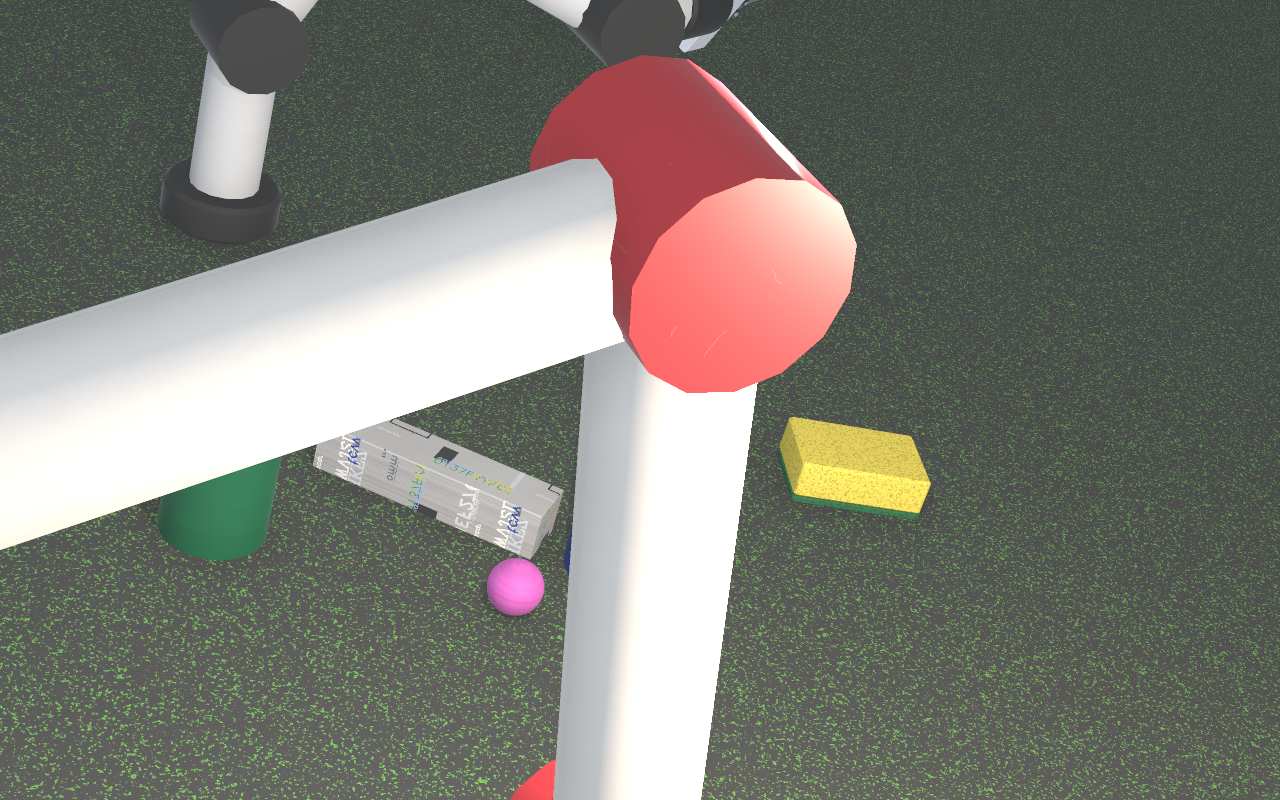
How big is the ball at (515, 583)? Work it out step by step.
Actual span ≈ 3.9 cm
Endpoints: (515, 558), (515, 615)
Span in the image = 615 - 558 = 57 px
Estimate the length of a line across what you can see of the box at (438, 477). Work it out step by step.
Actual span ≈ 5.6 cm
Endpoints: (423, 513), (453, 443)
Span in the image = sqrt((453 - 423)^2 + (513 - 443)^2) = 76 px
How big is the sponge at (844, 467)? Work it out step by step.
Actual span ≈ 12.4 cm
Endpoints: (778, 456), (929, 481)
Span in the image = sqrt((929 - 778)^2 + (481 - 456)^2) = 153 px
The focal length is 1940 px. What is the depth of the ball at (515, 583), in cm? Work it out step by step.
Depth = focal length * actual span / span in the image = 1940 * 3.9 / 57 = 132.7 cm
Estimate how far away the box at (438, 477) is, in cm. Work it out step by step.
Depth = focal length * actual span / span in the image = 1940 * 5.6 / 76 = 142.9 cm
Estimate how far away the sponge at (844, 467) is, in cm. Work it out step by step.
Depth = focal length * actual span / span in the image = 1940 * 12.4 / 153 = 157.2 cm
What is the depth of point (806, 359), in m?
1.776
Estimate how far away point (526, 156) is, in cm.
199.4
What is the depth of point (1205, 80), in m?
2.819
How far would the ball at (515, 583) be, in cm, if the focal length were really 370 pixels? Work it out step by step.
Depth = focal length * actual span / span in the image = 370 * 3.9 / 57 = 25.3 cm
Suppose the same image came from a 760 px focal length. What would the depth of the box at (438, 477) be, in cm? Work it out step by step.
Depth = focal length * actual span / span in the image = 760 * 5.6 / 76 = 56.0 cm
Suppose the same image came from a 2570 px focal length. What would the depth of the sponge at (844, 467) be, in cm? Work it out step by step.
Depth = focal length * actual span / span in the image = 2570 * 12.4 / 153 = 208.3 cm
